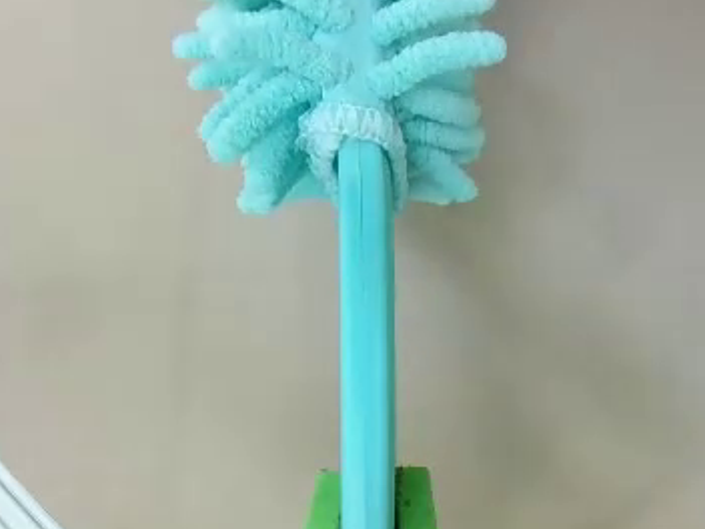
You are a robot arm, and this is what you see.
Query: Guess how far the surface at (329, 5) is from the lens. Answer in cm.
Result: Approximately 12.7cm
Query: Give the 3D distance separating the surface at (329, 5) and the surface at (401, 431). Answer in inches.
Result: Approximately 8.4in
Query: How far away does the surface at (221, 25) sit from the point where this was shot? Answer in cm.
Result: Approximately 13.2cm
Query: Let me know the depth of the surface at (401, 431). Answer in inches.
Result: Approximately 11.9in
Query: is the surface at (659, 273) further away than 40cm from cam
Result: No
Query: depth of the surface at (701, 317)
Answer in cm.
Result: Approximately 27.1cm
